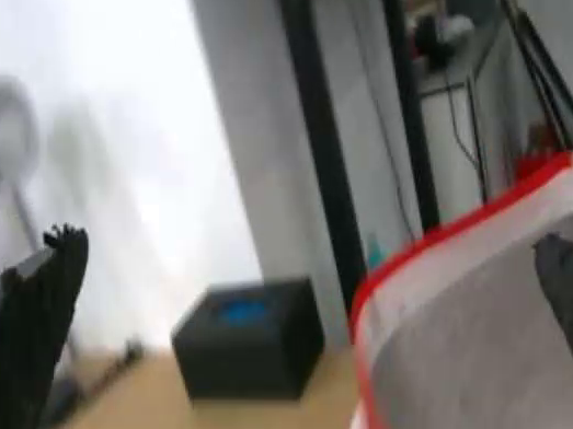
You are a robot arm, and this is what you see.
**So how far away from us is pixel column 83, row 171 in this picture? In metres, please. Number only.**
0.995

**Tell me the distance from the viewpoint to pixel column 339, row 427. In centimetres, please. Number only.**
69.7

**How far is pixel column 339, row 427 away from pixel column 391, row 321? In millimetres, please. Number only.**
453

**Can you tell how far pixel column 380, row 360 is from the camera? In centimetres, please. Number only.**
26.7

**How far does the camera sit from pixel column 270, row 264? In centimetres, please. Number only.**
89.5

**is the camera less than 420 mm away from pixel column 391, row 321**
yes

